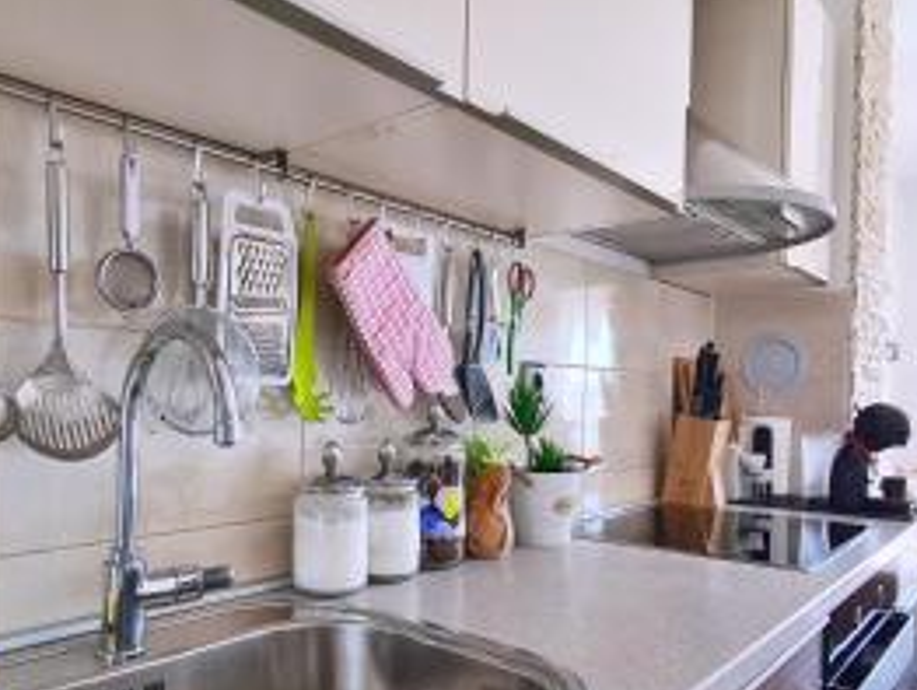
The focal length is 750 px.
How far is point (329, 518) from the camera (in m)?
0.936
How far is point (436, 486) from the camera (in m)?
1.118
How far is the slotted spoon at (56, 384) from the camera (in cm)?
74.6
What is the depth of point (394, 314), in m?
1.025
